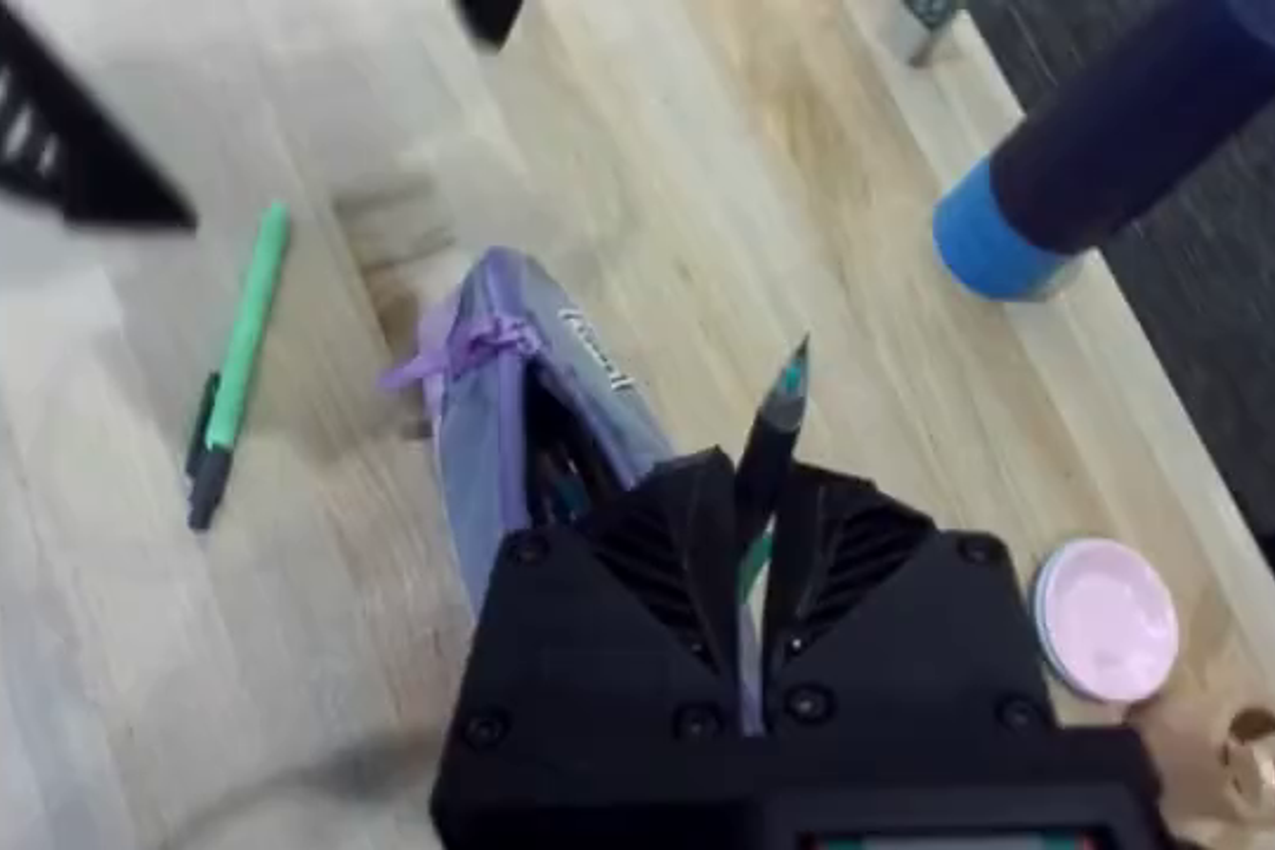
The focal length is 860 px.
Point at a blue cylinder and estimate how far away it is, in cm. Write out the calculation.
Pixel: (1136, 119)
Edge pixels: (1078, 73), (1175, 183)
Size in pixels = √((1175 - 1078)² + (183 - 73)²) = 147 px
Real size ≈ 6.6 cm
Depth = focal length × real size / size in pixels = 860 × 6.6 / 147 = 38.6 cm
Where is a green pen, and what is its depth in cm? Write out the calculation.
Pixel: (223, 400)
Edge pixels: (191, 526), (277, 202)
Size in pixels = √((277 - 191)² + (526 - 202)²) = 335 px
Real size ≈ 14.4 cm
Depth = focal length × real size / size in pixels = 860 × 14.4 / 335 = 37.0 cm
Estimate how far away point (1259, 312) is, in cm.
178.2
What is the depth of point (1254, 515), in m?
1.622
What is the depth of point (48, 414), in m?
0.334
